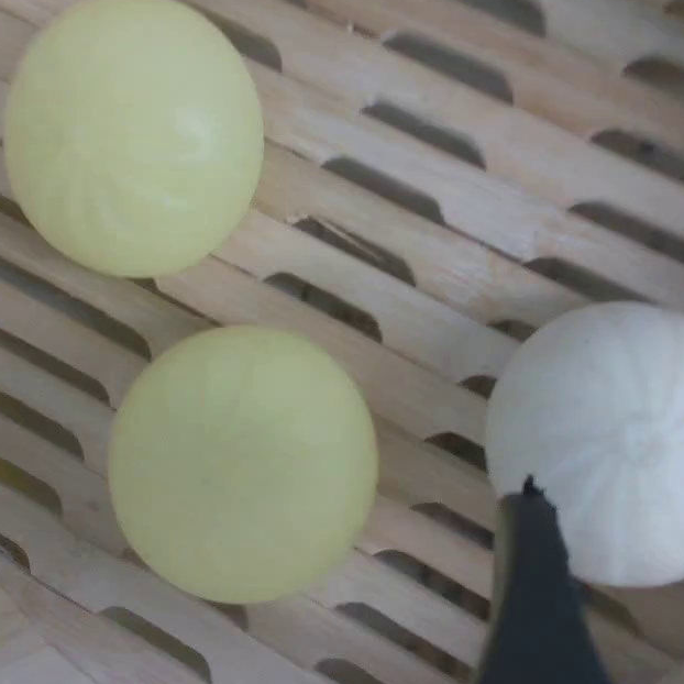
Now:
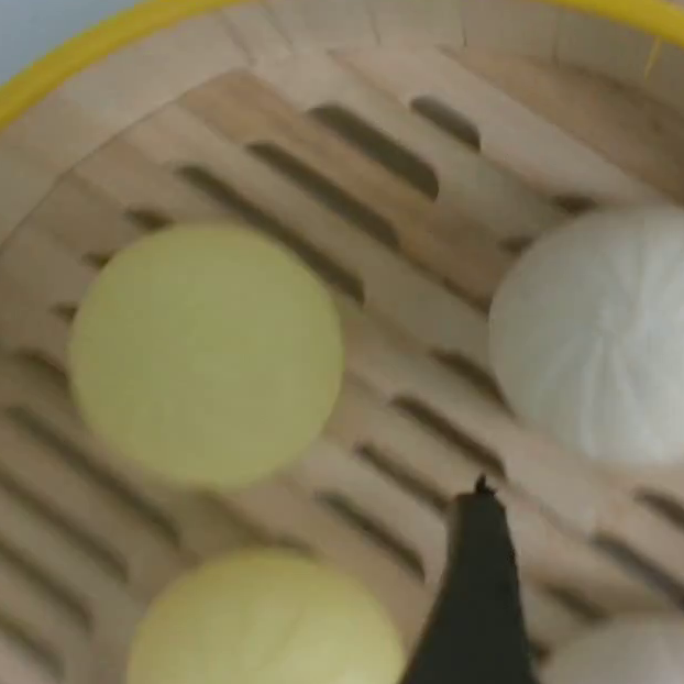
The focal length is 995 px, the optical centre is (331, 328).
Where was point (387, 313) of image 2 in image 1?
[308, 86]
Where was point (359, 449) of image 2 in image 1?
[298, 223]
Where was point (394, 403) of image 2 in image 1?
[326, 166]
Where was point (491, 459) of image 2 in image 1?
[426, 207]
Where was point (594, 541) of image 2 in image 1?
[534, 262]
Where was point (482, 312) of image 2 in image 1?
[396, 65]
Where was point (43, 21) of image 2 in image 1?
out of view
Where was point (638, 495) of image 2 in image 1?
[574, 208]
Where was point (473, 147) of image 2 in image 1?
out of view
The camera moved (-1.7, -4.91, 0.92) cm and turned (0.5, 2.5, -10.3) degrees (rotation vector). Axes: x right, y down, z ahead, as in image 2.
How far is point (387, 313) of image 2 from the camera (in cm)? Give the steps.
Match in image 1: (308, 86)
Lens distortion: small
Without the rotation = (308, 86) rotated by (-0.5, -2.5, 10.3) degrees = (308, 91)
Disparity in y = 91 - 313 = -222 px
Pixels from centre = 91 - 328 = -237 px
Depth = (focal length * move down - pixels from centre * move ahead) / disparity = (995 * (-4.91) - (-237) * 0.92) / (-222) = (-4885.45 - (-218.04)) / (-222) = -4667.41 / (-222) = 21.0 cm
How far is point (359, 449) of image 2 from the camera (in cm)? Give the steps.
Match in image 1: (298, 223)
Lens distortion: small
Without the rotation = (298, 223) rotated by (-0.5, -2.5, 10.3) degrees = (273, 223)
Disparity in y = 223 - 449 = -226 px
Pixels from centre = 223 - 328 = -105 px
Depth = (focal length * move down - pixels from centre * move ahead) / disparity = (995 * (-4.91) - (-105) * 0.92) / (-226) = (-4885.45 - (-96.6)) / (-226) = -4788.85 / (-226) = 21.2 cm
